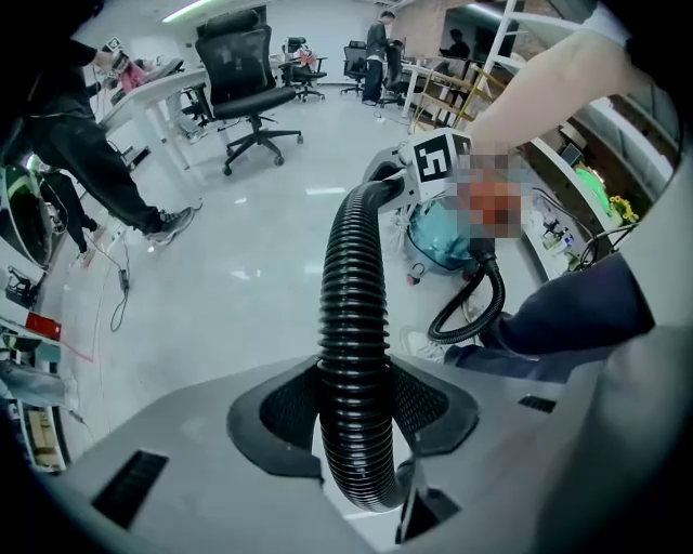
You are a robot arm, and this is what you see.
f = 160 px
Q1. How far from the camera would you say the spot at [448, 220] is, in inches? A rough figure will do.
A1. 18

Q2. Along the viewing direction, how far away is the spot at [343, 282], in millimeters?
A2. 98

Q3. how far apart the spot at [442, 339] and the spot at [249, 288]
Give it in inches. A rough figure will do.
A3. 28

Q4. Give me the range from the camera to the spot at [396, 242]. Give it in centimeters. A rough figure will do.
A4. 74

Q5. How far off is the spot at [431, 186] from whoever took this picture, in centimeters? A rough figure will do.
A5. 19

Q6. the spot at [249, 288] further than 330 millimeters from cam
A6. yes

